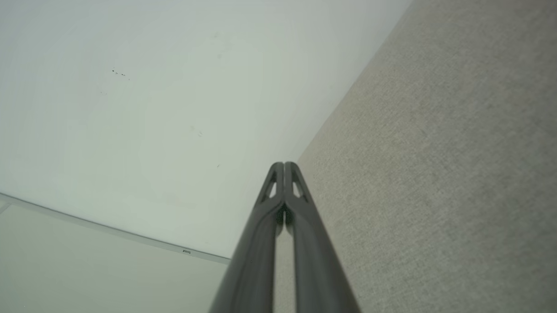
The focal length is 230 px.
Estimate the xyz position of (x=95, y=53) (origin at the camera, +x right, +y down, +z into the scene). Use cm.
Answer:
(-48.4, -27.4, 58.2)

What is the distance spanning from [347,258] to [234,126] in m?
0.542

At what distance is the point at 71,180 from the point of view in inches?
34.47

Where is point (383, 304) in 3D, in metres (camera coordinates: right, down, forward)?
(0.084, 0.119, 0.176)

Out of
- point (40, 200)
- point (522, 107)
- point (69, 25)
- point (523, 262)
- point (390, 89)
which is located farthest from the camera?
point (40, 200)

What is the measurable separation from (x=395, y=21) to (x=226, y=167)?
63.6 centimetres

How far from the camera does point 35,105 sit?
2.249ft

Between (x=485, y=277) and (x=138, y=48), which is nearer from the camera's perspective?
(x=485, y=277)

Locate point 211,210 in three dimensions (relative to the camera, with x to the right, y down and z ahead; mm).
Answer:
(-281, 226, 940)

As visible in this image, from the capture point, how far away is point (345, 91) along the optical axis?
0.604 m

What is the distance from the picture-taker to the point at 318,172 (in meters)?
0.361

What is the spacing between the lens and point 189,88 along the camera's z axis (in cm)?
62.7

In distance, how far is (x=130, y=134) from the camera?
0.732 m

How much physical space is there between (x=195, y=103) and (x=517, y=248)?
0.685m

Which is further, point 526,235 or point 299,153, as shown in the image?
point 299,153

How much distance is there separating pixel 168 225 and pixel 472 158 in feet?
3.671

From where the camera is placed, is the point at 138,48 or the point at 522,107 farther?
the point at 138,48

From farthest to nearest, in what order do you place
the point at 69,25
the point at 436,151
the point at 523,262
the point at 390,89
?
the point at 69,25
the point at 390,89
the point at 436,151
the point at 523,262

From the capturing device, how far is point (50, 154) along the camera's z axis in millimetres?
802

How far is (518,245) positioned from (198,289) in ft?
4.104

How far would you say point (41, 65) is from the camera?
606mm

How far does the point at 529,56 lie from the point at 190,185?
0.891m

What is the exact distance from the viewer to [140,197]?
0.914m
